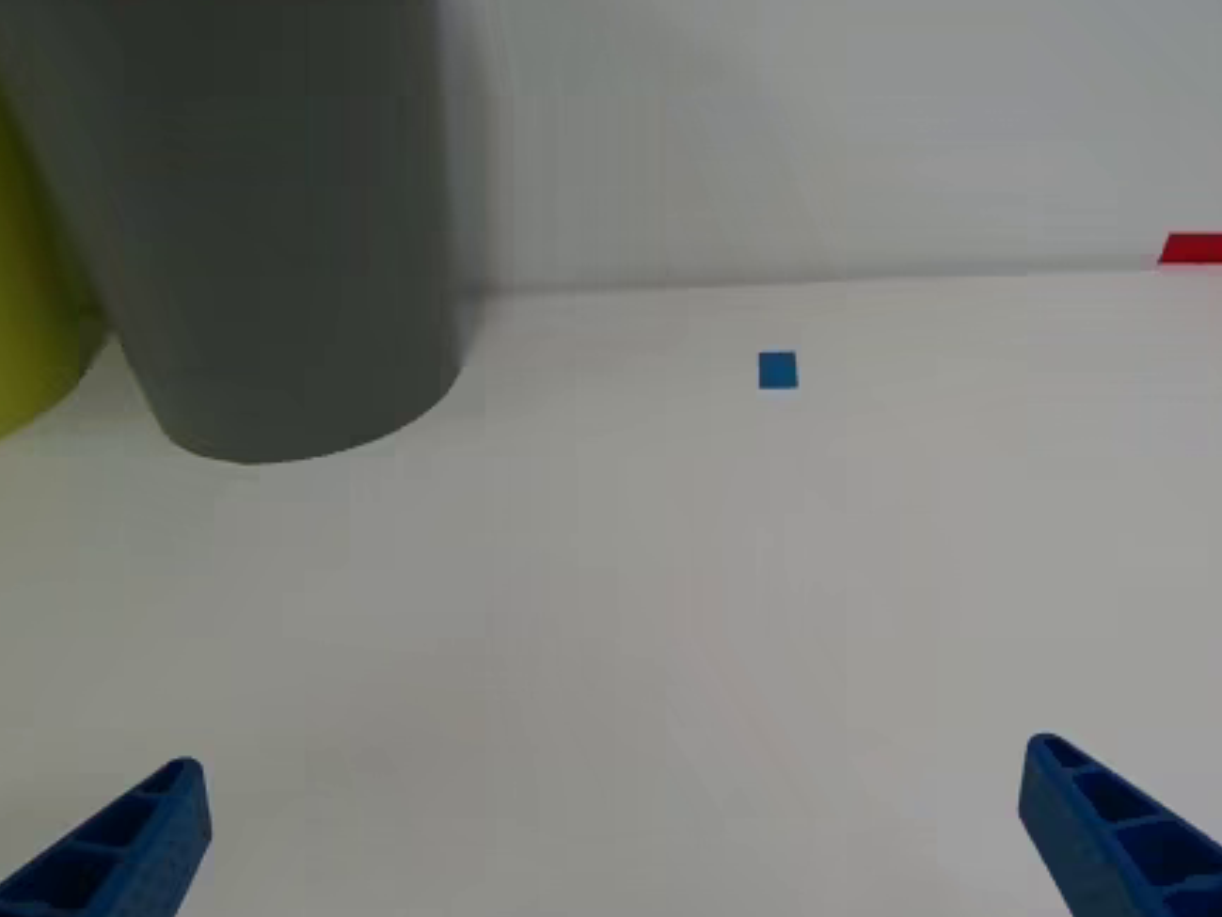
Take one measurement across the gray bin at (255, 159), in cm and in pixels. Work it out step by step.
True size ≈ 16.7 cm
Opposite edges: (51, 194), (447, 151)
Size in pixels = √((447 − 51)² + (194 − 151)²) = 398 px
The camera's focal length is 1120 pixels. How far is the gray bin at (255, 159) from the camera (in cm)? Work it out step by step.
Depth = focal length × true size / size in pixels = 1120 × 16.7 / 398 = 47.0 cm
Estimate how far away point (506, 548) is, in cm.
44.8
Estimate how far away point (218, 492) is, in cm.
49.8
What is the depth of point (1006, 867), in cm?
30.8
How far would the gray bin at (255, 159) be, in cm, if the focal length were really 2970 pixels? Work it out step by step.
Depth = focal length × true size / size in pixels = 2970 × 16.7 / 398 = 124.6 cm
